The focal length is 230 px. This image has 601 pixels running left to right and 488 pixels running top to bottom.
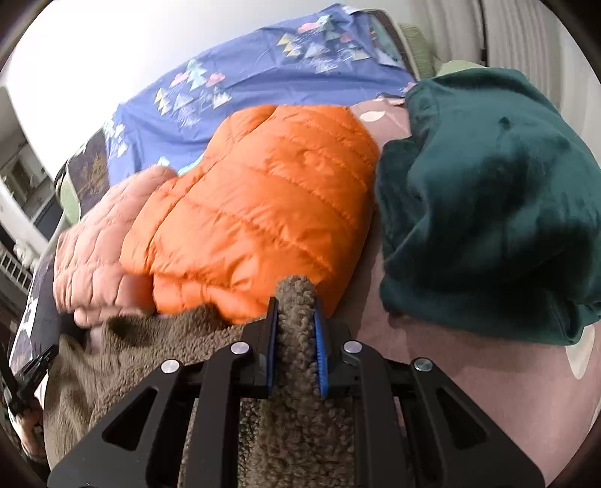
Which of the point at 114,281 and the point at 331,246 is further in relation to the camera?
the point at 114,281

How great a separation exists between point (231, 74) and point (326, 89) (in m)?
0.41

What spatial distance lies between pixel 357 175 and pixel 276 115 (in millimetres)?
141

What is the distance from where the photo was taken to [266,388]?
63 millimetres

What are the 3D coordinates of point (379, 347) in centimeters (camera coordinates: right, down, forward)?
(6.3, 7.9, 16.0)

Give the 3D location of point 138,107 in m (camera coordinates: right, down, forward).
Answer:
(-0.777, -0.674, 0.774)

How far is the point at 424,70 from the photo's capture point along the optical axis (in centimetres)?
72.5

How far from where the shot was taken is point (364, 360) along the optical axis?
7.0 cm

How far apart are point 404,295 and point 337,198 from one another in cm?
10.0

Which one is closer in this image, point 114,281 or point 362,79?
point 114,281

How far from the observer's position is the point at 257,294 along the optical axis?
0.549ft

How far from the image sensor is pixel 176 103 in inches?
31.06

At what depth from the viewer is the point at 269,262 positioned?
0.17 metres

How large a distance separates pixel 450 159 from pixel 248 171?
16.3 cm

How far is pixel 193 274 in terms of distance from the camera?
0.571 feet

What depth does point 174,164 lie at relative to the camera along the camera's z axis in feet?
2.91

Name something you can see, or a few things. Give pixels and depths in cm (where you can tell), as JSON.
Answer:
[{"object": "brown fleece", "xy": [297, 405], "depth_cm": 7.2}, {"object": "pink bedcover", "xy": [508, 389]}, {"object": "orange puffer jacket", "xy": [263, 210], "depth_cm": 17.6}]

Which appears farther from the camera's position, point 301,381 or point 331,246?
point 331,246
